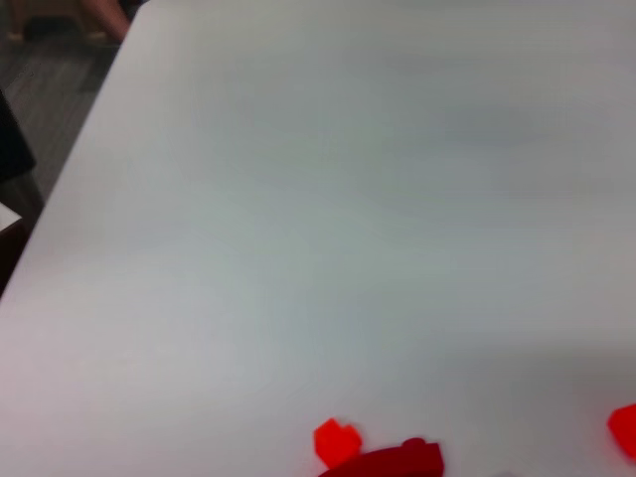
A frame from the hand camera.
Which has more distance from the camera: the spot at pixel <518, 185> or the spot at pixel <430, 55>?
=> spot at pixel <430, 55>
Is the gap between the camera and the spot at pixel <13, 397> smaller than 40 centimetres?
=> Yep.
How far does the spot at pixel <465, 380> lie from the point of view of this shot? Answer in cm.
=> 24.9
